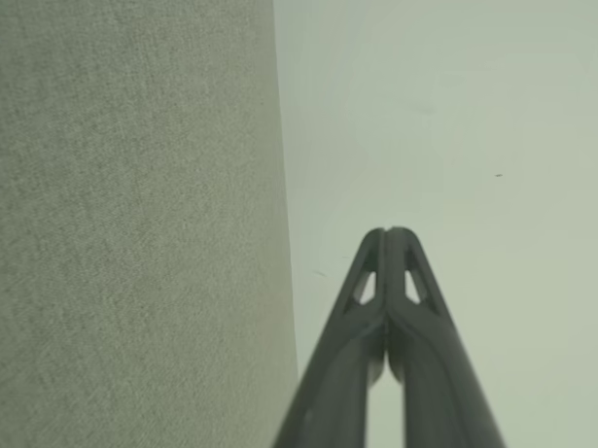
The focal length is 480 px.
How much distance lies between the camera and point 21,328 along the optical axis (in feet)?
0.455

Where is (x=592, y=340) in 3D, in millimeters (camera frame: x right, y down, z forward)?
(439, 179, 658)

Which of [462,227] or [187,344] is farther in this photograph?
[462,227]

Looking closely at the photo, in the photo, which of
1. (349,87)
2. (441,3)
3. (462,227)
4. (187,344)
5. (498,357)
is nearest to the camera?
(187,344)

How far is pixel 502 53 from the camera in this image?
49.8 cm

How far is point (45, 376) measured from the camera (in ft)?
0.489

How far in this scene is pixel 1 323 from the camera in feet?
0.436

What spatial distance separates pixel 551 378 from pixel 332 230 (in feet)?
1.407

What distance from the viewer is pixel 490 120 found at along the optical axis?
0.539 m

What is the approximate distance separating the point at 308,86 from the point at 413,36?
0.462ft

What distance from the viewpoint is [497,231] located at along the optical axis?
2.005 feet

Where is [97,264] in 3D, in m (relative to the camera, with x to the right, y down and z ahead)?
(-0.063, 0.013, 0.162)

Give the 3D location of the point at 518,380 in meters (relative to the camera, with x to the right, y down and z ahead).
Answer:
(0.353, 0.255, 0.730)

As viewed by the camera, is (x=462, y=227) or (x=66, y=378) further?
(x=462, y=227)

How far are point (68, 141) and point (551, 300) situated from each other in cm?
67.3

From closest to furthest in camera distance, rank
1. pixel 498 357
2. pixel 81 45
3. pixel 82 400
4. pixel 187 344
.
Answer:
pixel 81 45, pixel 82 400, pixel 187 344, pixel 498 357

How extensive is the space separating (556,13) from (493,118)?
13.4cm

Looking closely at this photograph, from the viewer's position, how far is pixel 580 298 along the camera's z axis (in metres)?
0.629

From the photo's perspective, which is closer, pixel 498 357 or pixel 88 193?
pixel 88 193

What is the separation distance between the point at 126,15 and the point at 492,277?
609mm

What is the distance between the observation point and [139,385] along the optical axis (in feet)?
0.632

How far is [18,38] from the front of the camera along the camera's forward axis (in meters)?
0.122
